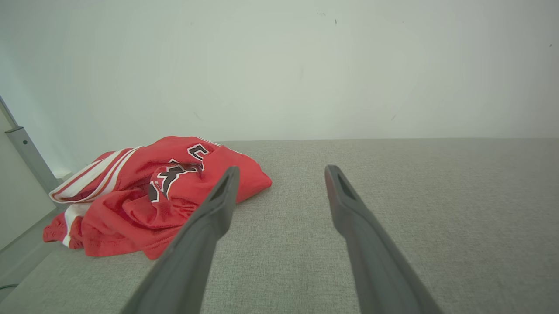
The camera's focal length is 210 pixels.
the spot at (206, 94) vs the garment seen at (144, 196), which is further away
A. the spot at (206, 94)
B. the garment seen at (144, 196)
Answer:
A
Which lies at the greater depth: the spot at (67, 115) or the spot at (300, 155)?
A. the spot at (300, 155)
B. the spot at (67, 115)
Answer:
B
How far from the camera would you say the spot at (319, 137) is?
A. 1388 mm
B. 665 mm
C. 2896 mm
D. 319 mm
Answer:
B
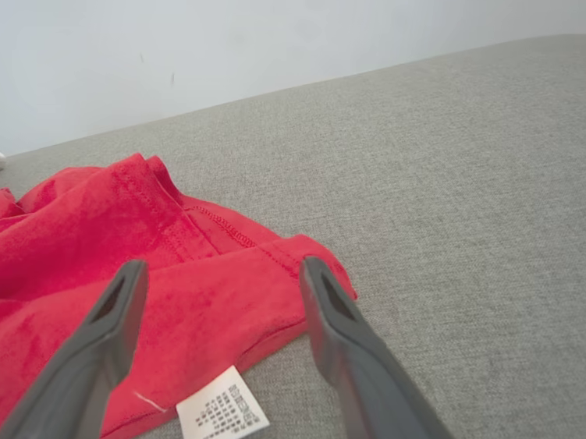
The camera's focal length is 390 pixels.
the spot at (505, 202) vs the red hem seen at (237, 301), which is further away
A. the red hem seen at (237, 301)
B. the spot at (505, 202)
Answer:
B
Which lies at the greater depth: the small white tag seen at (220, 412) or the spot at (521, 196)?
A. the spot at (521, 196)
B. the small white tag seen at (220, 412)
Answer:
A
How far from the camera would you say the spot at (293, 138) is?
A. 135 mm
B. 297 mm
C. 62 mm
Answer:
B
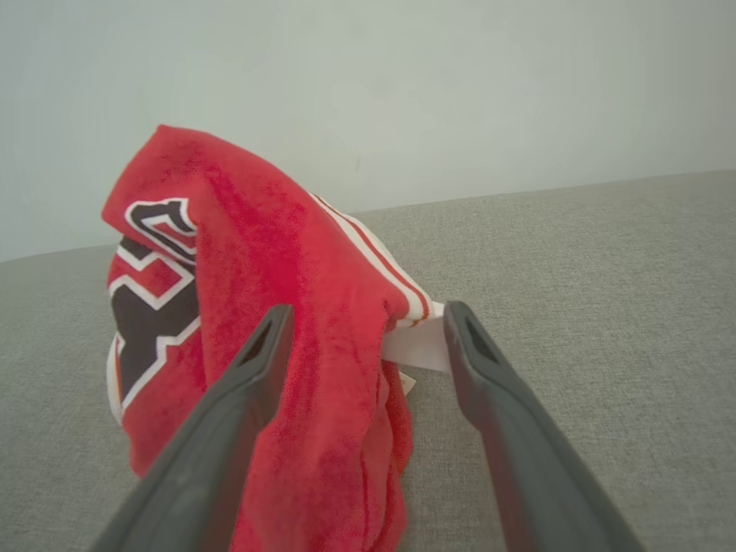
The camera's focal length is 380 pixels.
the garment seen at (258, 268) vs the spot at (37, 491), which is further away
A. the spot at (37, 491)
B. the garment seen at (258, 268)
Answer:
A
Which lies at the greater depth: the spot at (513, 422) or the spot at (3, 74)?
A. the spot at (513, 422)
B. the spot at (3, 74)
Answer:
B
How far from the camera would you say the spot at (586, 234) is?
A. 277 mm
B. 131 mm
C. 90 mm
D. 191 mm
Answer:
A
